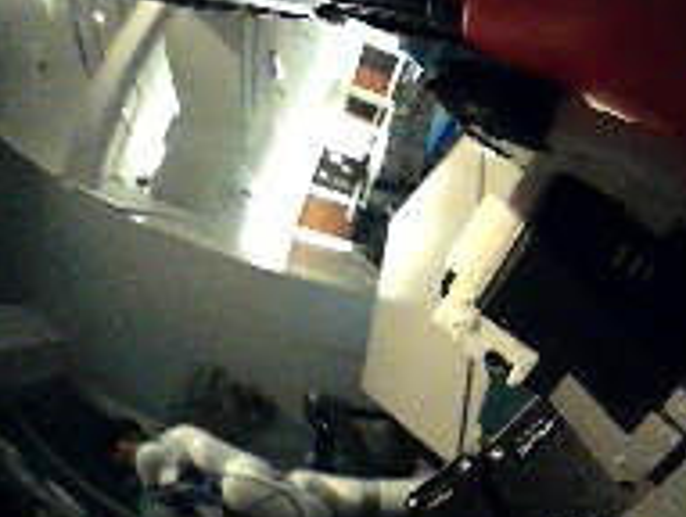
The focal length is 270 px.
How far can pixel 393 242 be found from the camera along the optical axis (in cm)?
130.7

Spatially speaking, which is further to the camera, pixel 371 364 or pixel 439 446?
pixel 371 364

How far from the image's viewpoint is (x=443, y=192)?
2.629 ft

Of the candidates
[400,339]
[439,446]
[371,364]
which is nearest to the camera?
[439,446]

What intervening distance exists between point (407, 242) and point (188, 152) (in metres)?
4.603

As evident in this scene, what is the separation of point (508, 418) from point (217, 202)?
16.271ft

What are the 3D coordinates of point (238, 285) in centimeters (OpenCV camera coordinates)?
(-85.0, 22.9, 224.7)

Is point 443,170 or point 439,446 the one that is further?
point 443,170

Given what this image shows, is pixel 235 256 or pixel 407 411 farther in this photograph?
pixel 235 256

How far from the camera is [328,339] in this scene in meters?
2.263

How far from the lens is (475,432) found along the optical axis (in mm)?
381

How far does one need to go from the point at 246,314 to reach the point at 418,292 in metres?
1.790

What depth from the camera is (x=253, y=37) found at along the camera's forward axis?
296.3 centimetres

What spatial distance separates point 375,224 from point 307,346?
1.356 meters

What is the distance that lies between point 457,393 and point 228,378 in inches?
87.80

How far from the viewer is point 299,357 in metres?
2.244

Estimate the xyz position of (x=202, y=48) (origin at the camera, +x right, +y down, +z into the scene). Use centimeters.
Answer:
(-202.9, -255.5, 281.3)

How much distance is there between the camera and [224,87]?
11.135ft

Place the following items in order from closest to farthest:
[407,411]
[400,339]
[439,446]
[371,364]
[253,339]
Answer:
[439,446]
[407,411]
[400,339]
[371,364]
[253,339]

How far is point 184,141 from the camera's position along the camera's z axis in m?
4.194

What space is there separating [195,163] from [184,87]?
1.230 m

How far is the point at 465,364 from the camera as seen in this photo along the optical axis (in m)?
0.465

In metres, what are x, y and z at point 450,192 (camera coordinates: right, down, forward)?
(0.313, -0.194, 0.744)
